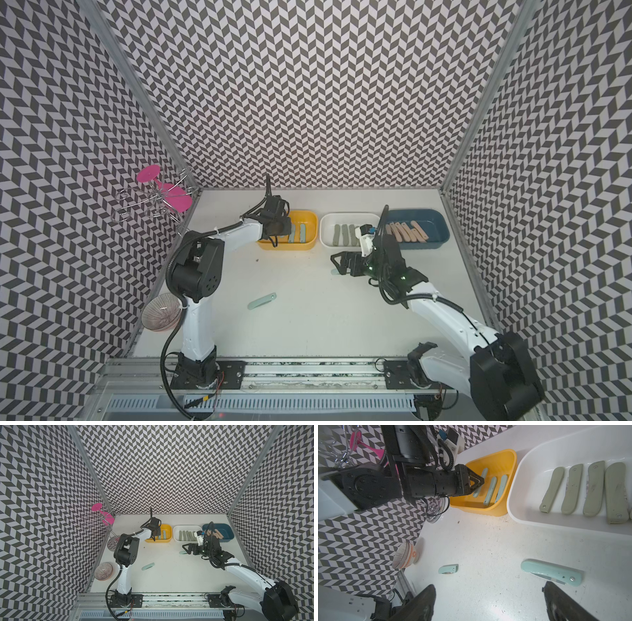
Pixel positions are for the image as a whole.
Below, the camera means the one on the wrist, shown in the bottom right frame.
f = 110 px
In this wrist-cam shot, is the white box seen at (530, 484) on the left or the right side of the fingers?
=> right
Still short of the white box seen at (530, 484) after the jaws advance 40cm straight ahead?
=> nope
